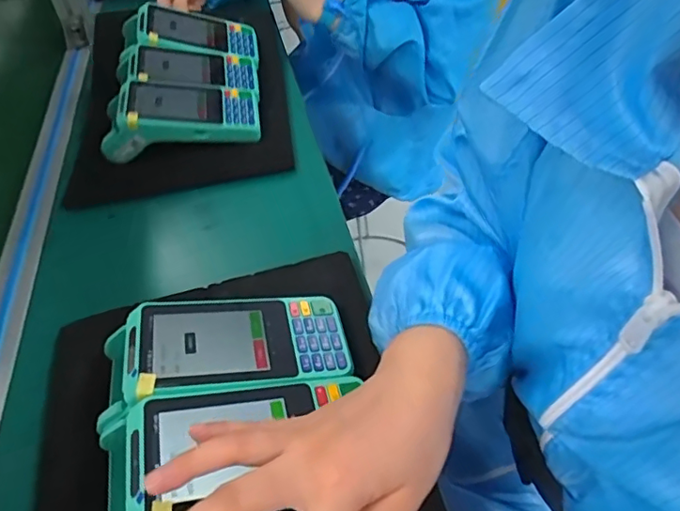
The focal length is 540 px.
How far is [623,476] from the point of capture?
0.846 feet

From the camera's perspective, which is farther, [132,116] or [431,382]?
[132,116]

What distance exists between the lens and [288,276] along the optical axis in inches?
18.52

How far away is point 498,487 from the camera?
1.389ft

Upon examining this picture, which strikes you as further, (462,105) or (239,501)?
(462,105)

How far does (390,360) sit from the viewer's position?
12.39 inches

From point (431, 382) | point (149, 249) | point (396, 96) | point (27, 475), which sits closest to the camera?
point (431, 382)

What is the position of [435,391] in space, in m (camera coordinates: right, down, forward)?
(0.051, 0.072, 0.291)

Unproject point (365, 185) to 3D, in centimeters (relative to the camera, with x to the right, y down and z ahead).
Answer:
(4.5, -12.3, 95.6)

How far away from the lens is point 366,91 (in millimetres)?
908

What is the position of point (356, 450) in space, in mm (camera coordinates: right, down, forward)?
(8, 92, 258)

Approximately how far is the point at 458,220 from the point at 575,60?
19.9 cm

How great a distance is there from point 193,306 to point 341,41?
1.716ft

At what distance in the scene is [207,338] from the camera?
37.2 centimetres

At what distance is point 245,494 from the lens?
257mm

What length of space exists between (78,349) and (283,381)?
0.633 feet

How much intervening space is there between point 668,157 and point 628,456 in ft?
0.461

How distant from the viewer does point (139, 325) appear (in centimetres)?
36.9

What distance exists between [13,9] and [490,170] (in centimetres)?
142.9

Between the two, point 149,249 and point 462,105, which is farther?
point 149,249

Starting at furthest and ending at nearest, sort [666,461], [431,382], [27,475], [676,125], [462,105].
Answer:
[27,475], [462,105], [431,382], [666,461], [676,125]

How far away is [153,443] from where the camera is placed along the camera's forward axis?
1.003ft

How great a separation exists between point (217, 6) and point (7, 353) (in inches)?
23.45
